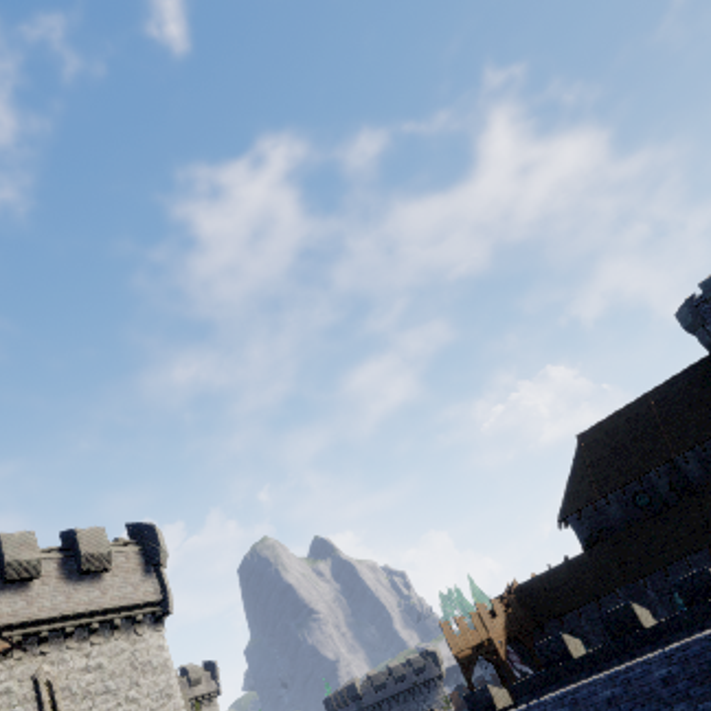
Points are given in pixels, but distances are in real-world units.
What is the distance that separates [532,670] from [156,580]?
3007 cm

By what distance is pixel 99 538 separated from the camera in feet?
94.1

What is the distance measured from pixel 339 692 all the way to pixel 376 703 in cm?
482

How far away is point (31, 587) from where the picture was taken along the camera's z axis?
26018mm

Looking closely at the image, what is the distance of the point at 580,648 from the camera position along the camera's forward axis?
1031 inches

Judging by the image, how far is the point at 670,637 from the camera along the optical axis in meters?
22.9

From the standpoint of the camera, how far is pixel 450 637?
4463 cm

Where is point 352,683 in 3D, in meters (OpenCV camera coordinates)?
(-0.25, 35.32, 72.52)

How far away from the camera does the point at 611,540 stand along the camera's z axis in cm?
4689

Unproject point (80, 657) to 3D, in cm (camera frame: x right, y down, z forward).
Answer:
(-1049, 1159, 2602)

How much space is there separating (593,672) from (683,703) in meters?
5.43

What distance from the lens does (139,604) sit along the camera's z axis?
2864cm

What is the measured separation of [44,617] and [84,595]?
6.14ft

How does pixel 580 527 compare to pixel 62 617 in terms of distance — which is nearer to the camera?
pixel 62 617

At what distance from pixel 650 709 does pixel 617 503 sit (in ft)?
99.6

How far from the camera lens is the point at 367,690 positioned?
2867 inches

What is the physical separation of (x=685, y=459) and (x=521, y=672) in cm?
1853

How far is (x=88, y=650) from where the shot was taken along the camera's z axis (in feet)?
86.6

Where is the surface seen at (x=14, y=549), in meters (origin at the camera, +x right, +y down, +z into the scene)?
(-12.76, 7.36, 25.91)
